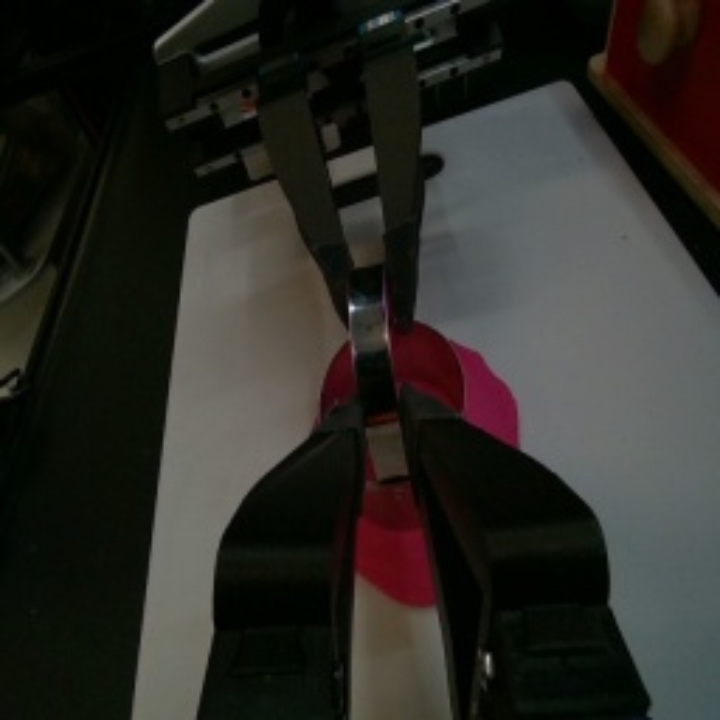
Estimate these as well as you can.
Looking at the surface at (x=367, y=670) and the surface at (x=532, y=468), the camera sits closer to the surface at (x=532, y=468).
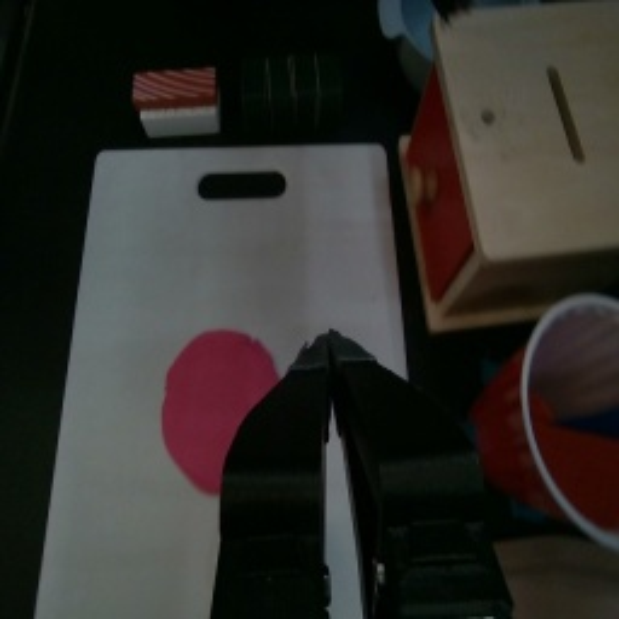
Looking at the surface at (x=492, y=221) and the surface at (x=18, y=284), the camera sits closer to the surface at (x=492, y=221).
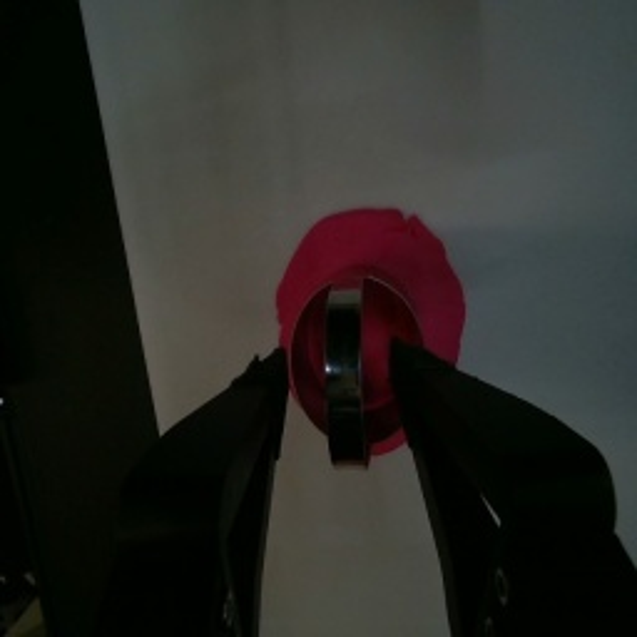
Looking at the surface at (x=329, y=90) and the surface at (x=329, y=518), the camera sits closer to the surface at (x=329, y=90).
